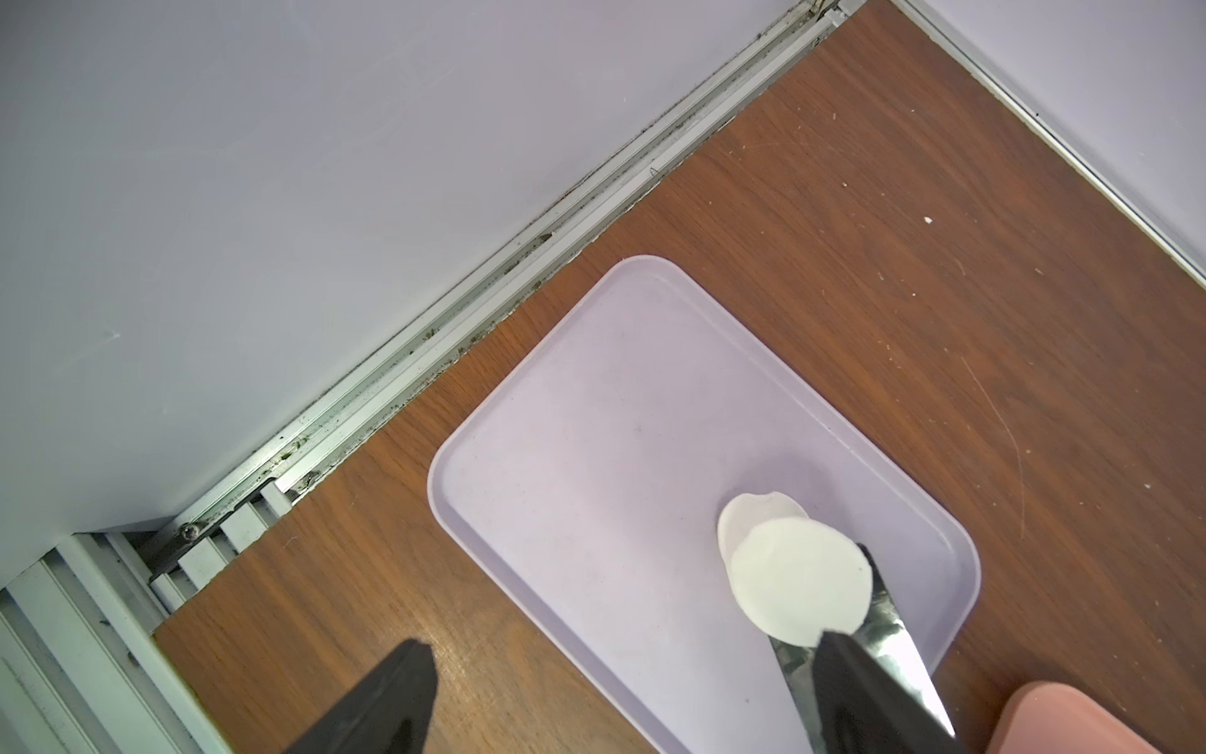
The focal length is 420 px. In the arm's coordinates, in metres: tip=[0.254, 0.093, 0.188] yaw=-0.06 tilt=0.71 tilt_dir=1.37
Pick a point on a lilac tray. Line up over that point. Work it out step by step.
Lilac tray: at (588, 425)
Going straight down, the gripper lands at: (569, 555)
Gap right in the image ≈ 0.011 m
Gap up in the image ≈ 0.079 m
Image right, in the arm's axes = (cos(yaw), sin(yaw)) = (cos(-0.06), sin(-0.06)) = (0.998, -0.060)
Image up, in the arm's axes = (-sin(yaw), cos(yaw)) = (0.060, 0.998)
Move = gap right * image right + gap up * image up = 0.011 * (0.998, -0.060) + 0.079 * (0.060, 0.998) = (0.016, 0.078) m
Goal = tip + move = (0.254, 0.093) + (0.016, 0.078) = (0.270, 0.171) m
Length of the move = sqrt(0.016^2 + 0.078^2) = 0.080 m
Lined up already (within 0.02 m)? 0.080 >= 0.02, so no
